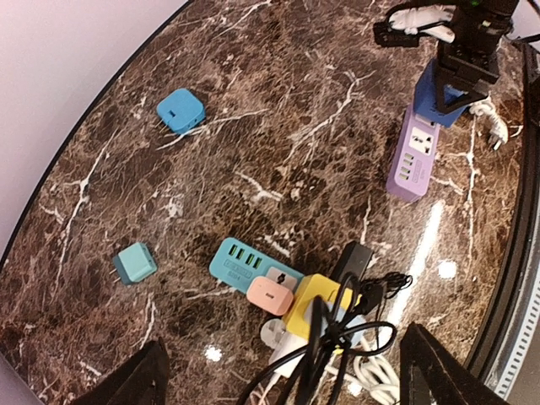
gripper to the teal strip near <245, 261>: go left or go right?
left
From the tips of the fingers, how far forward along the approach axis is the teal strip near <245, 261> (millimetres)? Leave out the unit.
203
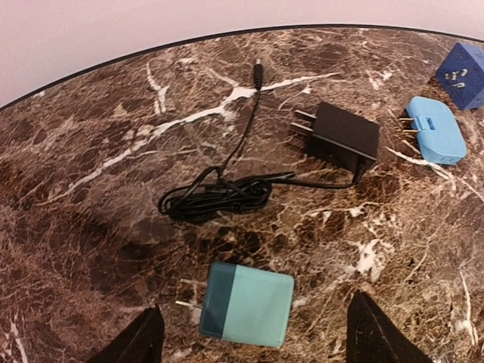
From the tips of the fingers, how far forward along the approach axis is the teal two-prong plug near <246, 304> (millimetres)? Leave out the unit.
23
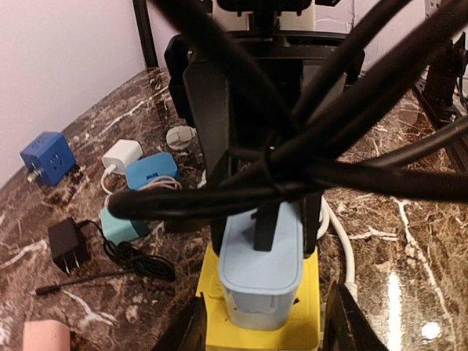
From the tips of the fingers, how far forward along the approach axis is the yellow square plastic block near <310, 305> (millimetres)? Leave out the unit.
9
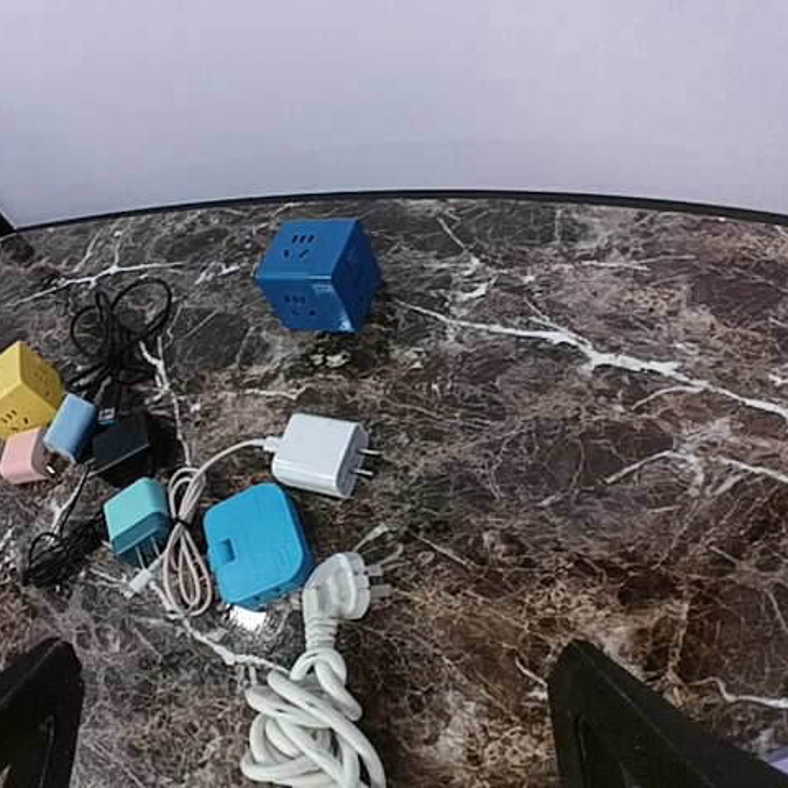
From the tips of the fingers, how far forward along the approach axis is the blue adapter near <255, 545> (millimetres)? Leave out the unit.
179
